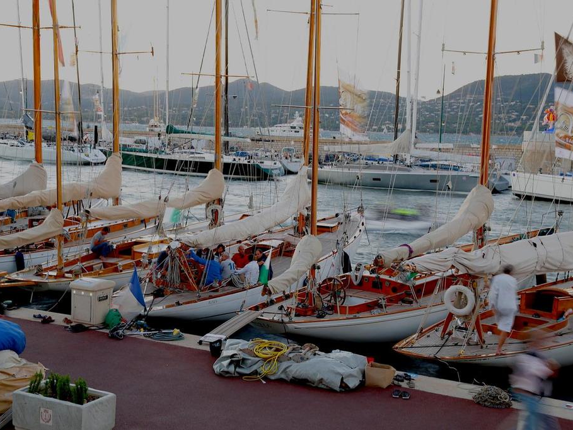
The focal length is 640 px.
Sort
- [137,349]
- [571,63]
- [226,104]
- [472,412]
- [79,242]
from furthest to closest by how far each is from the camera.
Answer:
[226,104] → [79,242] → [571,63] → [137,349] → [472,412]

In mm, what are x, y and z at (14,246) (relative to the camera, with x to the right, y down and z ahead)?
(-7798, 912, 18575)

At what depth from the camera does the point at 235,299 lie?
16.8 m

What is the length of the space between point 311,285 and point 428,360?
3734 mm

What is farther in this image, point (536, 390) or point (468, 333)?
point (468, 333)

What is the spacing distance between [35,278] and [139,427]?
11.0 metres

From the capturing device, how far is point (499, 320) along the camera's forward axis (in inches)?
481

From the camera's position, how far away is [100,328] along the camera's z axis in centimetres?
1301

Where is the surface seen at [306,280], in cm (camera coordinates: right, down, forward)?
(54, 173, 1702)

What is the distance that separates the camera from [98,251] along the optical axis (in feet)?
67.0

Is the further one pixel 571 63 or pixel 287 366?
pixel 571 63

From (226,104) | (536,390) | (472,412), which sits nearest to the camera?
(536,390)

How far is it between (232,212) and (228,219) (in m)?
15.7

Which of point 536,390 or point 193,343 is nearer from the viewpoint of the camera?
point 536,390

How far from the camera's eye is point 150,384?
10.3 meters

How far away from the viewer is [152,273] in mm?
17456

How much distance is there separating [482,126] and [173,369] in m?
9.85

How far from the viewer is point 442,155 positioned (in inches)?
2408

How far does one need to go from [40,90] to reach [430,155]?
42.1m

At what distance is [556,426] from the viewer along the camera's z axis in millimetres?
8233

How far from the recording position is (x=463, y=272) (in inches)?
505

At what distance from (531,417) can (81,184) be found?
1756 cm

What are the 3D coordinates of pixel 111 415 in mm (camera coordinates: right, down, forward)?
(-2292, 2627, 8457)
